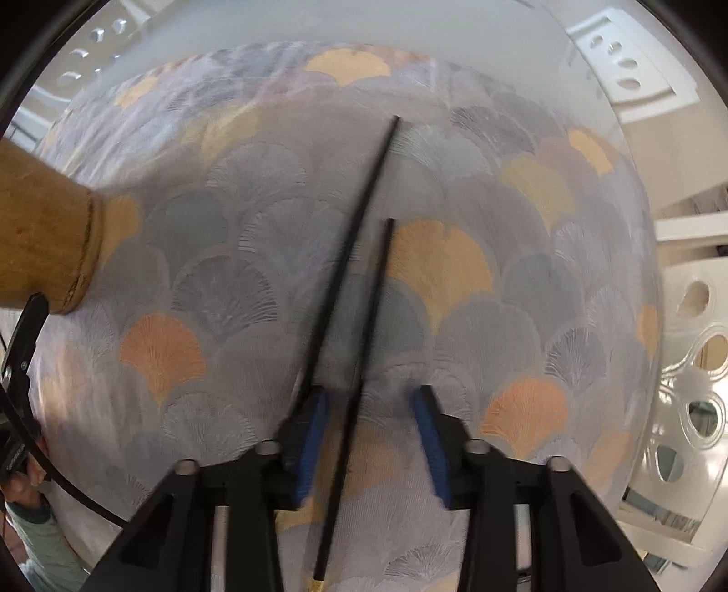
Relative to the camera, point column 548, row 307 sits at a depth of 13 cm.
Relative to the camera, point column 413, row 523 sits at a depth of 12 cm.
distance from point column 215, row 415 to point column 405, row 404 is roughly 9 cm
The 3D distance between point column 413, row 523 and point column 198, row 117 comes to 27 cm.
The depth at point column 371, row 530 is 12 cm.
Point column 198, row 117 lies at roughly 12 cm from the camera.
